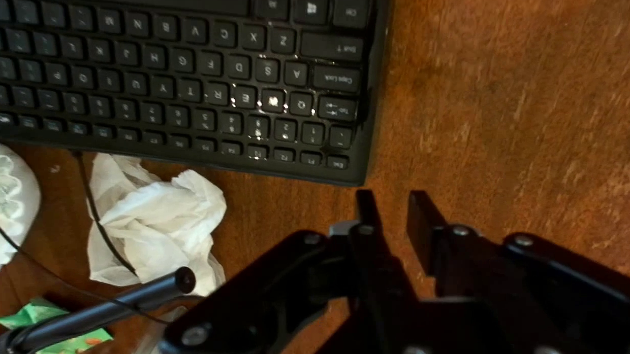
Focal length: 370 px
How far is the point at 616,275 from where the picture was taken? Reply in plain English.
It's roughly 4.0 inches from the lens.
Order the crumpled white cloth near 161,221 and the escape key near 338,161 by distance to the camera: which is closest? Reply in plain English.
The closer one is the escape key.
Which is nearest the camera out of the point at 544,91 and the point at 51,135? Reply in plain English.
The point at 544,91, I think.
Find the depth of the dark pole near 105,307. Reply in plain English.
Somewhere near 12.3 inches.
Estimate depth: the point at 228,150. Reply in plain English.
About 10.3 inches from the camera.
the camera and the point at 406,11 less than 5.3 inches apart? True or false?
False.
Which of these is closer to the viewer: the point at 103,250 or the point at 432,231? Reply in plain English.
The point at 432,231 is closer to the camera.
